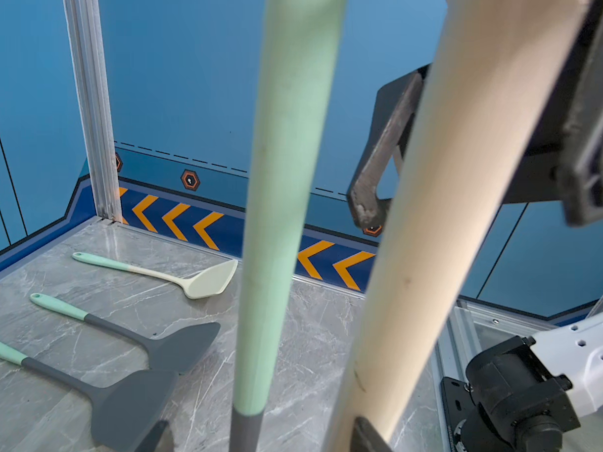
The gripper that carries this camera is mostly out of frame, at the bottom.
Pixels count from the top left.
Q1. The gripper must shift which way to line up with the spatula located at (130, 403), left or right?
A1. left

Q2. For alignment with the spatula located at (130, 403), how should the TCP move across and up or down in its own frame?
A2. left by 15.4 centimetres, down by 23.6 centimetres

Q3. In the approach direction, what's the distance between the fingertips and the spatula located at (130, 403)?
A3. 20.5 centimetres

